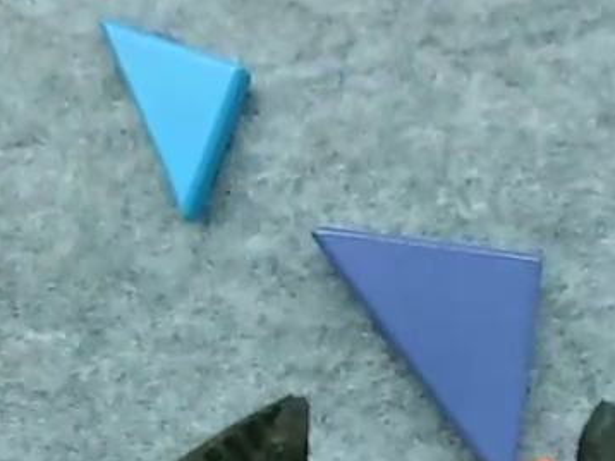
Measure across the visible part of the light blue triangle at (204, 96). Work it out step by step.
True size ≈ 2.4 cm
Endpoints: (145, 123), (250, 77)
Size in pixels = sqrt((250 - 145)^2 + (123 - 77)^2) = 115 px
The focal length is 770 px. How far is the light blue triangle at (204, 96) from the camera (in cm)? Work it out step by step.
Distance = focal length * true size / size in pixels = 770 * 2.4 / 115 = 16.1 cm
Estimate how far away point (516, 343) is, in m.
0.153
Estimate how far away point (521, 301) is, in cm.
15.3
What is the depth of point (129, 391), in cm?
16.9
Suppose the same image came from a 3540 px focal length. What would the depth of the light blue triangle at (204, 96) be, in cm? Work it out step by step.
Distance = focal length * true size / size in pixels = 3540 * 2.4 / 115 = 73.9 cm
